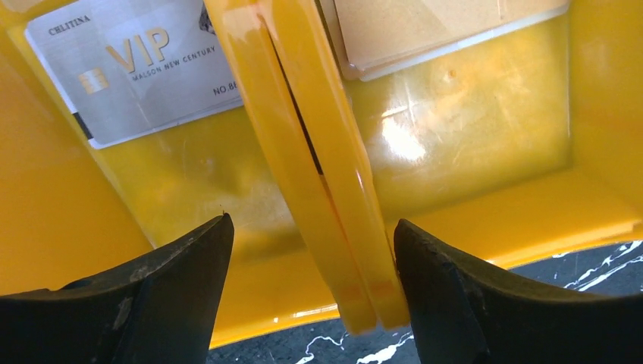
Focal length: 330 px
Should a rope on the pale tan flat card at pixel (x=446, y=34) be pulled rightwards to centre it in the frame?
no
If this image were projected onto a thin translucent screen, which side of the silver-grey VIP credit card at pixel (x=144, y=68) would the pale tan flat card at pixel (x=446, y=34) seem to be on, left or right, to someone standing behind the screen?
left
